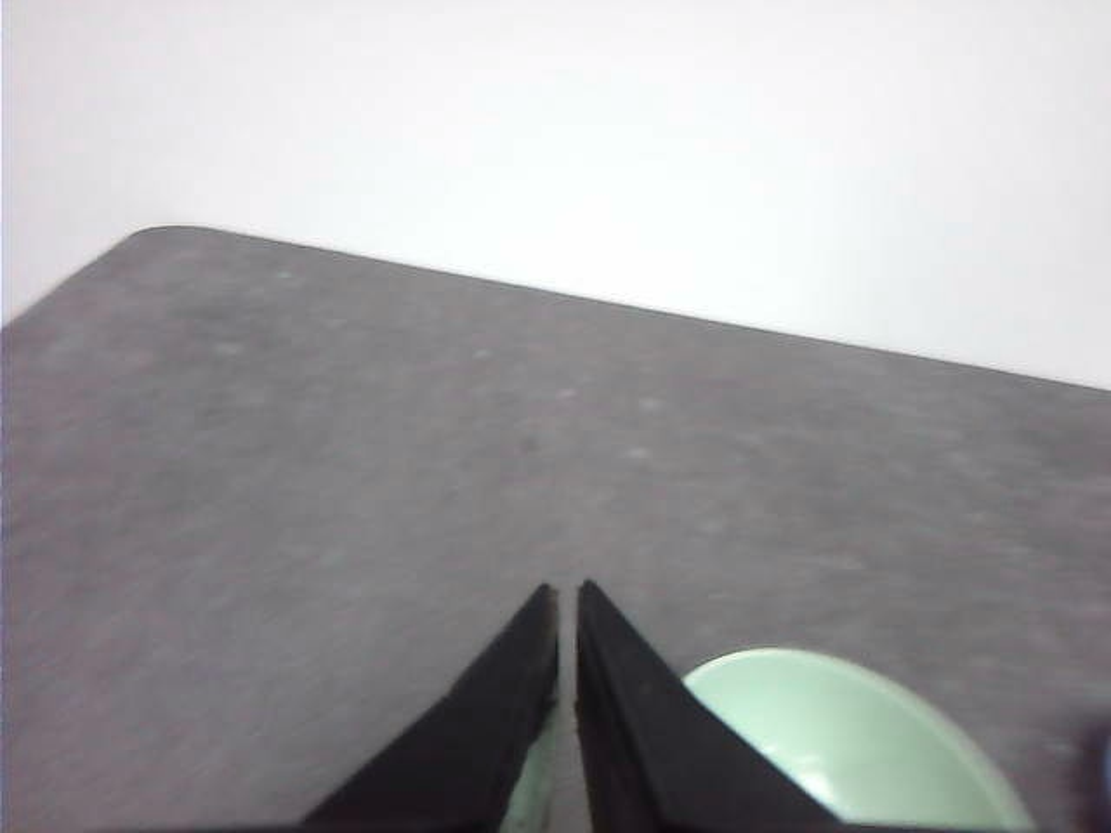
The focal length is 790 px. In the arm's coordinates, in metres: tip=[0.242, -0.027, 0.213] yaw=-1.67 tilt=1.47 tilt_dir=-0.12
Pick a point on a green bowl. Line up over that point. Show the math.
Green bowl: at (851, 747)
Going straight down, the gripper lands: below the picture
Error right in the picture ≈ 0.153 m
Error up in the picture ≈ 0.141 m
Picture right, in the arm's axes = (cos(yaw), sin(yaw)) = (cos(-1.67), sin(-1.67)) = (-0.099, -0.995)
Picture up, in the arm's axes = (-sin(yaw), cos(yaw)) = (0.995, -0.099)
Move = error right × picture right + error up × picture up = 0.153 × (-0.099, -0.995) + 0.141 × (0.995, -0.099) = (0.125, -0.166) m
Target = tip + move = (0.242, -0.027) + (0.125, -0.166) = (0.367, -0.193) m
Distance to move = √(0.125² + (-0.166)²) = 0.208 m
Lined up to begin with (within 0.02 m)? 0.208 ≥ 0.02, so no
